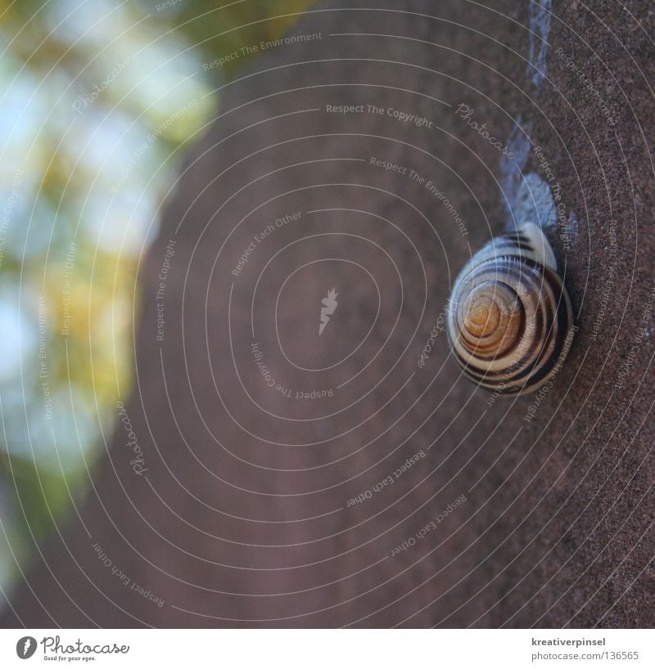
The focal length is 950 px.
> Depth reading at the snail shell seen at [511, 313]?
It's about 12.0 centimetres away.
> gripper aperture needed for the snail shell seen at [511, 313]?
Just about 1.6 centimetres.
